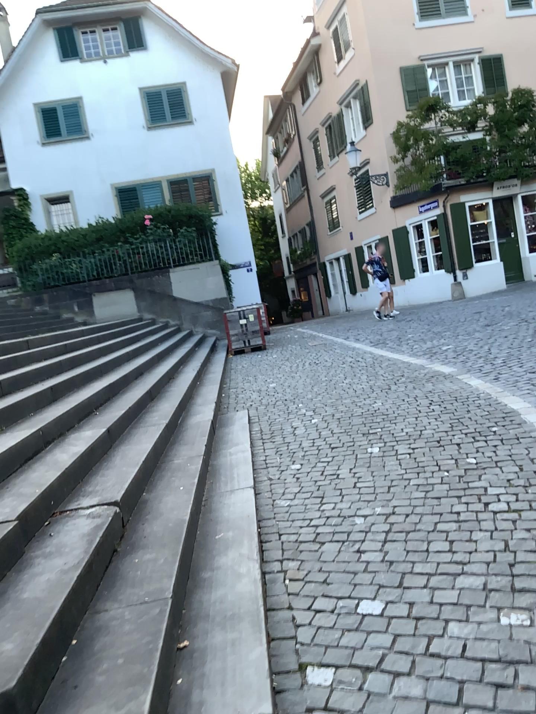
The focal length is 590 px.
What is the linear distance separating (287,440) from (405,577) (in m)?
2.39

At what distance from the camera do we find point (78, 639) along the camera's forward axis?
1998mm

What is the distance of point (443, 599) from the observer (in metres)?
2.27

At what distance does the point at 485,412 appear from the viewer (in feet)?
15.7

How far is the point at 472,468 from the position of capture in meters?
3.60

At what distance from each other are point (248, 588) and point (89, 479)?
4.35 ft

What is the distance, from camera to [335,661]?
6.63 feet

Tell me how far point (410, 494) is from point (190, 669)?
1781 millimetres

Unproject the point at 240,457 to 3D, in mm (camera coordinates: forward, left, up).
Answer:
(4441, 199, -810)

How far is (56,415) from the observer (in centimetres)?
428

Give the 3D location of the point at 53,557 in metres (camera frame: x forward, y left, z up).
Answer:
(2.36, 0.85, -0.83)

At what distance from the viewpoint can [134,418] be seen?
4.94 m

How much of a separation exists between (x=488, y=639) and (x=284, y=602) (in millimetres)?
806

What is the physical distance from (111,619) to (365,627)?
92 centimetres

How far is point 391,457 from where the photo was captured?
406 cm

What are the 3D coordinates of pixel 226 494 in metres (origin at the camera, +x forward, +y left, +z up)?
(3.66, 0.25, -0.89)

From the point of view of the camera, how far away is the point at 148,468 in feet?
12.7

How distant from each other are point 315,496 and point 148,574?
1405 mm
